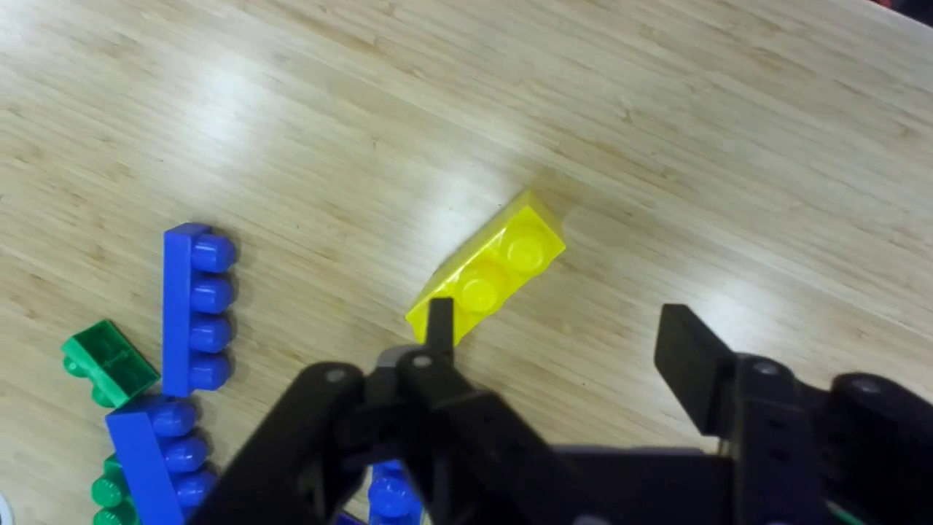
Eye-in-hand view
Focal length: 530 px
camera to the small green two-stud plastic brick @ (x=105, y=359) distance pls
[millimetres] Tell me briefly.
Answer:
In camera coordinates, the small green two-stud plastic brick @ (x=105, y=359) has a depth of 404 mm.
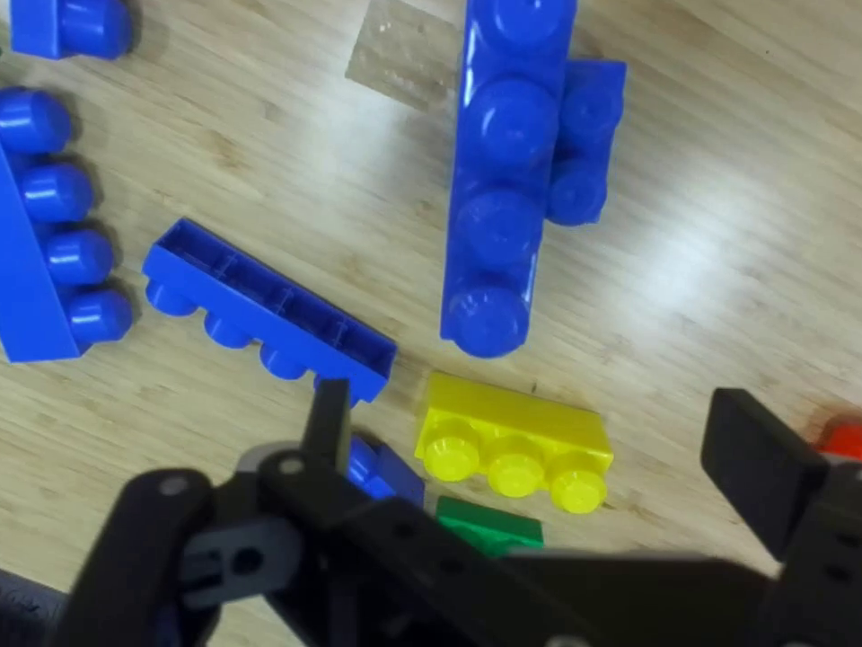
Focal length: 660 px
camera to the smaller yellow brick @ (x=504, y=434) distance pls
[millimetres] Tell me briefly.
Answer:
In camera coordinates, the smaller yellow brick @ (x=504, y=434) has a depth of 323 mm.
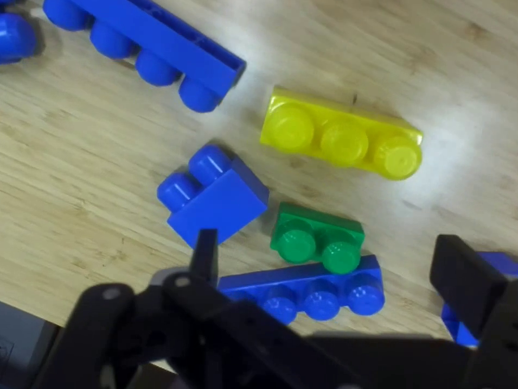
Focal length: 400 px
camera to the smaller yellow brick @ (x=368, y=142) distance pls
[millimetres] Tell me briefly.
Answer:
In camera coordinates, the smaller yellow brick @ (x=368, y=142) has a depth of 239 mm.
